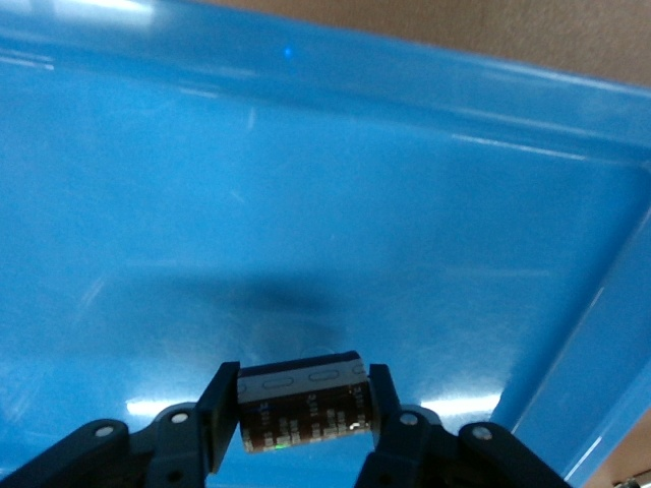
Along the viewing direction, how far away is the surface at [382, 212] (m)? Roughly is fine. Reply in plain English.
The range from the camera to the surface at [382, 212] is 0.15 metres.
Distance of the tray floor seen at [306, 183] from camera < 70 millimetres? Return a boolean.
false
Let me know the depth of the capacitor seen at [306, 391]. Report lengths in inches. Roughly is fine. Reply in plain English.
The distance between the lens and the capacitor seen at [306, 391] is 5 inches.
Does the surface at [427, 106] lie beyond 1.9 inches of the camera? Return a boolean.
true
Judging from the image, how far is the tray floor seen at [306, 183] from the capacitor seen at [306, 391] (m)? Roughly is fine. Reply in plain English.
Measured in 3D, the distance from the tray floor seen at [306, 183] to the capacitor seen at [306, 391] is 0.07 metres.
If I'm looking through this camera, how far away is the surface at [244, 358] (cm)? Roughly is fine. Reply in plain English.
From the lens, the surface at [244, 358] is about 18 centimetres away.
